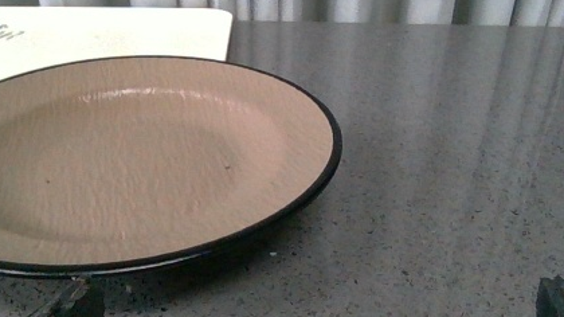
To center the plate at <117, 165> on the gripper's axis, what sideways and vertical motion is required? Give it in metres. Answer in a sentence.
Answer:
The alignment correction needed for the plate at <117, 165> in the end effector's frame is 0.093 m to the left and 0.081 m down.
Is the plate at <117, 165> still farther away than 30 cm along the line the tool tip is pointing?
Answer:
no
